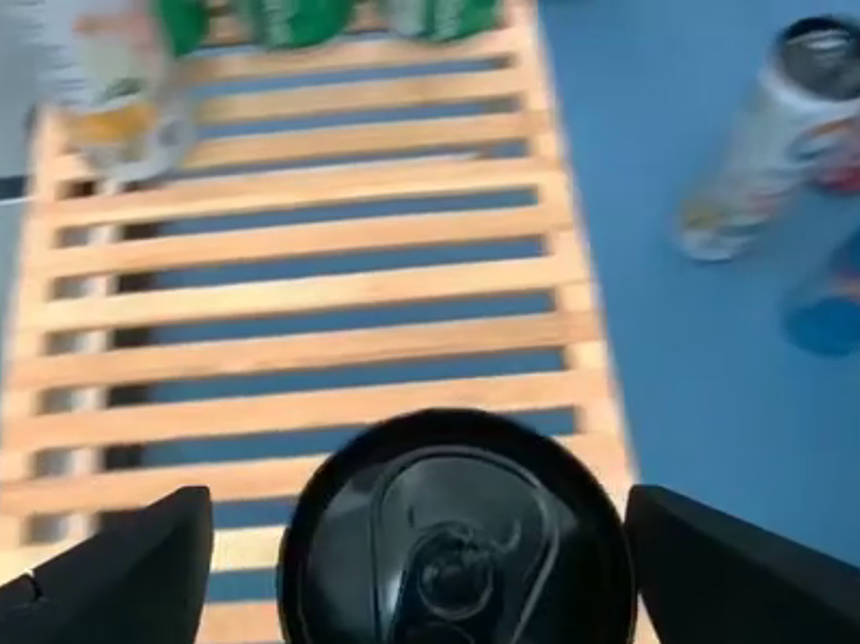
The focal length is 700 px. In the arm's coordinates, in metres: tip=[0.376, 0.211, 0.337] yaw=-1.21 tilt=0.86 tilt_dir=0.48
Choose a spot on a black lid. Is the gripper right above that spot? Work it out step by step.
Black lid: pixel (457, 582)
Spot straight below the gripper: (418, 516)
Offset right in the picture ≈ 0.005 m
Offset up in the picture ≈ -0.012 m
Picture right, in the arm's axes = (cos(yaw), sin(yaw)) = (cos(-1.21), sin(-1.21)) = (0.353, -0.936)
Picture up, in the arm's axes = (-sin(yaw), cos(yaw)) = (0.936, 0.353)
Move = offset right × picture right + offset up × picture up = 0.005 × (0.353, -0.936) + (-0.012) × (0.936, 0.353) = (-0.009, -0.009) m
New position = tip + move = (0.376, 0.211) + (-0.009, -0.009) = (0.367, 0.202) m
Distance to move = √((-0.009)² + (-0.009)²) = 0.013 m
Lined up (within 0.02 m)? 0.013 < 0.02, so yes
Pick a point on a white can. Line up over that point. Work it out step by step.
White can: pixel (115, 87)
Spot straight below the gripper: (418, 516)
Offset right in the picture ≈ -0.115 m
Offset up in the picture ≈ 0.208 m
Picture right, in the arm's axes = (cos(yaw), sin(yaw)) = (cos(-1.21), sin(-1.21)) = (0.353, -0.936)
Picture up, in the arm's axes = (-sin(yaw), cos(yaw)) = (0.936, 0.353)
Move = offset right × picture right + offset up × picture up = -0.115 × (0.353, -0.936) + 0.208 × (0.936, 0.353) = (0.154, 0.181) m
New position = tip + move = (0.376, 0.211) + (0.154, 0.181) = (0.530, 0.392) m
Distance to move = √(0.154² + 0.181²) = 0.238 m
Already lined up (within 0.02 m)? 0.238 ≥ 0.02, so no
